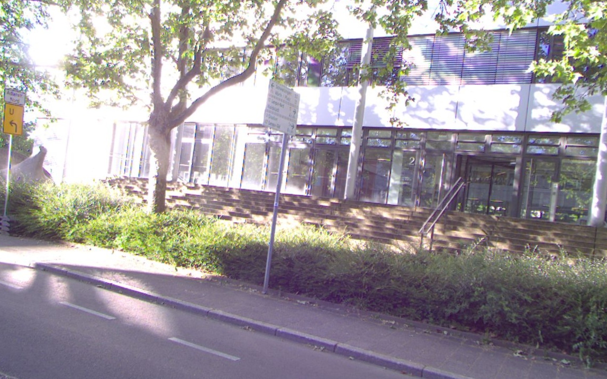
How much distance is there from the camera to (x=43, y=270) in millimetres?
9255

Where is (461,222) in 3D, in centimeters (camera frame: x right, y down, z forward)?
(473, 96, 1604)

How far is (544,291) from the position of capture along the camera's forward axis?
7.73 m

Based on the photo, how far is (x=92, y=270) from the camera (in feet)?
30.6

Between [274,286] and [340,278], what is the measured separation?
1.32 metres

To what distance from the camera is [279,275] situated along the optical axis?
9.36 m

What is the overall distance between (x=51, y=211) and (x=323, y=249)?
6.85m

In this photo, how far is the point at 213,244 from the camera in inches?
398

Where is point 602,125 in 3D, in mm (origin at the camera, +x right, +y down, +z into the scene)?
(10182, -2087, 18727)

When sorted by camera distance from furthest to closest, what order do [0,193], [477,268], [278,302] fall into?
[0,193] → [278,302] → [477,268]

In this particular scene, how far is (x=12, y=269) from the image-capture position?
8782 mm

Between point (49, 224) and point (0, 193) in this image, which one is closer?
point (49, 224)

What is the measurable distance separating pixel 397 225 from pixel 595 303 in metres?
9.12

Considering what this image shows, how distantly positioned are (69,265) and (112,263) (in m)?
0.90

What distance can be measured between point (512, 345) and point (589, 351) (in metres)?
0.92

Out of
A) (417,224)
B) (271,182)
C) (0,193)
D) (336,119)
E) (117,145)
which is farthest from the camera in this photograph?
(117,145)

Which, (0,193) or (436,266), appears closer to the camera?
(436,266)

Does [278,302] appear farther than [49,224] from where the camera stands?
No

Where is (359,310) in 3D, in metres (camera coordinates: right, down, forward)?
(0.89, 1.90, 8.54)

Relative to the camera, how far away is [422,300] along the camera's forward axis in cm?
823

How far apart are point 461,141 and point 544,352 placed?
1706 cm

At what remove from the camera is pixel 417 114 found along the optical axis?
21710mm

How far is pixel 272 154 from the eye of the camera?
29544mm
